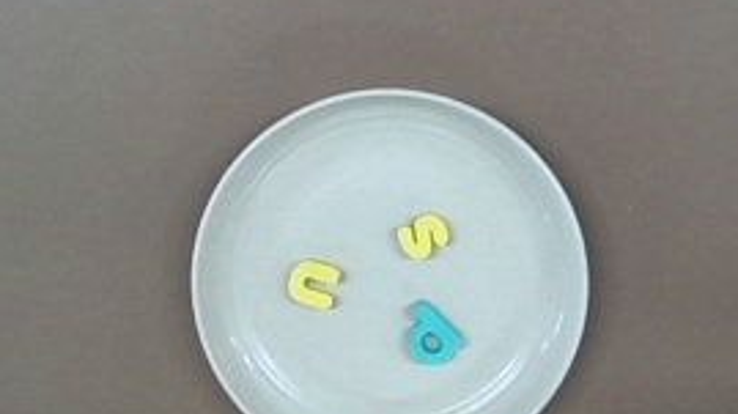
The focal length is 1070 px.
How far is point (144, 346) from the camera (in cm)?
56.2
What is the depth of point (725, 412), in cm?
55.7
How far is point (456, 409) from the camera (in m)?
0.55
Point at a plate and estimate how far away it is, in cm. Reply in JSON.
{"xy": [390, 267], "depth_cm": 54.8}
